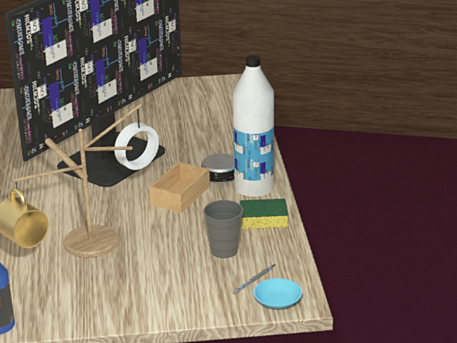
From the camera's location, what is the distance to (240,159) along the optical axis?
244.1cm

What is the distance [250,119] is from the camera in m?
2.38

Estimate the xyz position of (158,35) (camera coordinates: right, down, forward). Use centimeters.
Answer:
(-16.3, -31.9, 264.1)

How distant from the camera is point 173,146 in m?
2.69

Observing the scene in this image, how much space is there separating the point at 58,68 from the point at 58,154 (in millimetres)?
212

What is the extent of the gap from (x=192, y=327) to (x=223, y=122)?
0.84 meters

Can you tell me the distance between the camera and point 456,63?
14.873 feet

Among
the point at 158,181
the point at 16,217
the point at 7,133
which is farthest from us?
the point at 7,133

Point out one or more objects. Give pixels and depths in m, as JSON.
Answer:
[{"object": "tray", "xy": [179, 186], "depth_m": 2.511}, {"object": "can", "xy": [220, 167], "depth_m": 2.519}]

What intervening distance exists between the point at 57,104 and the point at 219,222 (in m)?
0.47

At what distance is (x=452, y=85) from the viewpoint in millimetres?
4581

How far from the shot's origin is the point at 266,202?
7.819 feet

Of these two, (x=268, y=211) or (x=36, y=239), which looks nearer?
(x=36, y=239)

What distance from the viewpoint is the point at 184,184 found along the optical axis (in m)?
2.52

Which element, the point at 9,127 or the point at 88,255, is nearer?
the point at 88,255

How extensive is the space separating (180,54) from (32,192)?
20.12 inches

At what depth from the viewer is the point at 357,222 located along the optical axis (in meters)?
4.13

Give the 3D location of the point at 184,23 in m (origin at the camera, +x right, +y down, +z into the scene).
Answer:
(-0.183, -0.616, 4.685)
